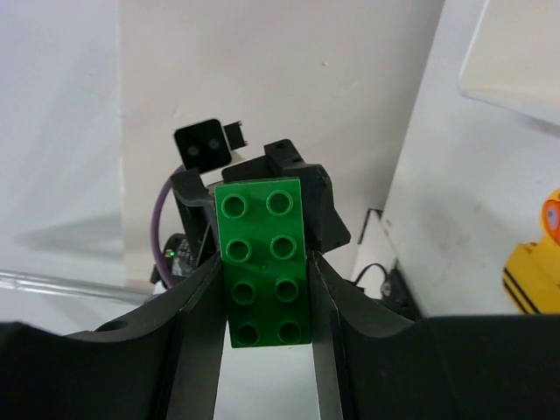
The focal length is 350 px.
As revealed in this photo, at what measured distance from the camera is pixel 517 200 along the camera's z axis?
1.036 ft

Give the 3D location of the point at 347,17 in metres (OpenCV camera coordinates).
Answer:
(0.117, -0.345, 0.607)

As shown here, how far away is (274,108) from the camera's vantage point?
67.5cm

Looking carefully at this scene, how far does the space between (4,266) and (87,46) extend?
0.618m

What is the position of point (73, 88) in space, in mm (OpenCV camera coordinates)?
(-426, -254, 702)

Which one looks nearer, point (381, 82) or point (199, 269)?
point (199, 269)

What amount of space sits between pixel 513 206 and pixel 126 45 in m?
0.660

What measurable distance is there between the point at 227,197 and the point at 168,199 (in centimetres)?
66.2

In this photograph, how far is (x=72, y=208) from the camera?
2.678 feet

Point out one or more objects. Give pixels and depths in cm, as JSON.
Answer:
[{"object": "yellow brick", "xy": [534, 267], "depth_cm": 24.5}, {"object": "green brick", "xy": [264, 263], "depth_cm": 12.7}]

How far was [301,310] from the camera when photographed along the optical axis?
5.05 inches

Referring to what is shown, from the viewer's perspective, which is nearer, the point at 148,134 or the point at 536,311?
the point at 536,311

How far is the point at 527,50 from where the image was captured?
0.833 ft

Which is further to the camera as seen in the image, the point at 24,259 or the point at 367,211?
the point at 24,259

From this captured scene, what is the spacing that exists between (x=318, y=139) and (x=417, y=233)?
28.8cm

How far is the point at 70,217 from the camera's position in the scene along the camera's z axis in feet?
2.708

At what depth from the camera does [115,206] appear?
2.658ft

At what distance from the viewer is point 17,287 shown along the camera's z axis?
0.848m
